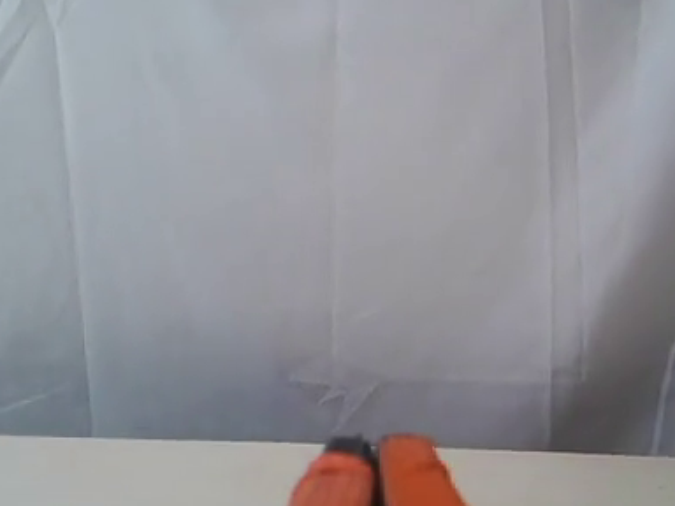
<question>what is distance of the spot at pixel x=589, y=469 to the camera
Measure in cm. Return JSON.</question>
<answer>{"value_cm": 76.2}</answer>
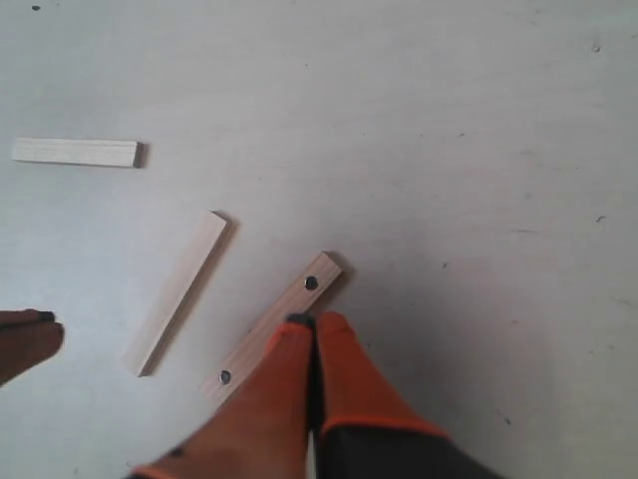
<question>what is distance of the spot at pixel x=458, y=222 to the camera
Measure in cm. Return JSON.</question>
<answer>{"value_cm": 26.7}</answer>
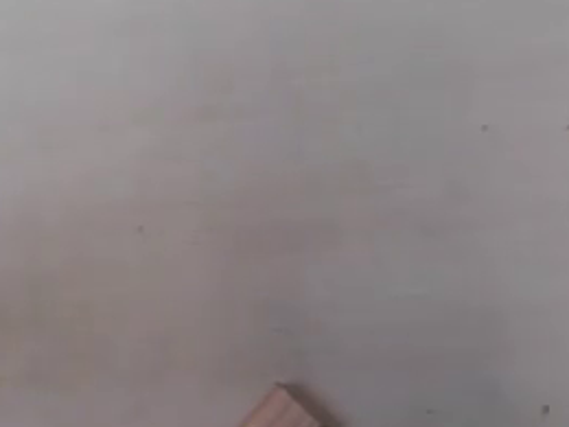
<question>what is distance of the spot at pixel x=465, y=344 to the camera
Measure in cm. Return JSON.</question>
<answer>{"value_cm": 27.8}</answer>
